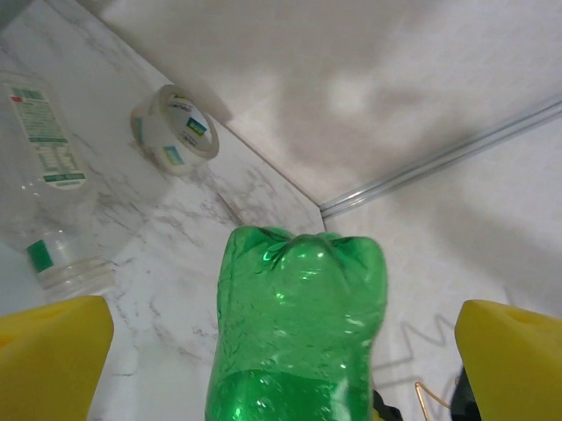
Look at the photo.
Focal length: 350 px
| the green label at x=38, y=253 ahead of fingertips along the gripper's pointing direction | 11 cm |
| the green label at x=38, y=253 lateral position vs fingertips | 16 cm to the left |
| gripper tip distance to the green bottle | 3 cm |
